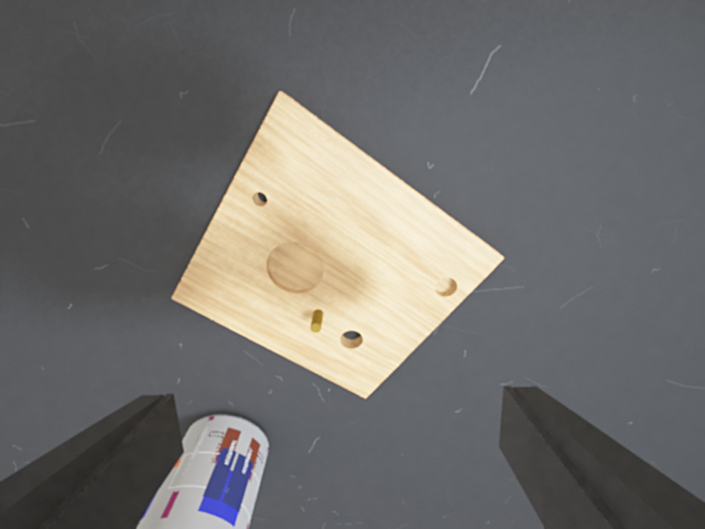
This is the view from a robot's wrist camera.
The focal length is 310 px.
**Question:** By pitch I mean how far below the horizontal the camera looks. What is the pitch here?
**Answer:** About 65°

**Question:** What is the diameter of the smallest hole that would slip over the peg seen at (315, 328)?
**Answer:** About 0.5 cm

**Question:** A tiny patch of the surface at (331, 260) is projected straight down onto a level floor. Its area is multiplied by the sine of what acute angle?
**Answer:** About 90°

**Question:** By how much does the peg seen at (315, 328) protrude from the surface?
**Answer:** About 1.2 cm

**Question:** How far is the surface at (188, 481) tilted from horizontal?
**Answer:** About 90°

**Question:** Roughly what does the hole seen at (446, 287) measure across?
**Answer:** About 1.1 cm

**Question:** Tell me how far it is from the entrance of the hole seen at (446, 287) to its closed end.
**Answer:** About 0.5 cm

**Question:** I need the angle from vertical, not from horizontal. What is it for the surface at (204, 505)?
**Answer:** About 0°

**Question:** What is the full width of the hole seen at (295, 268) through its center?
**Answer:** About 2.7 cm

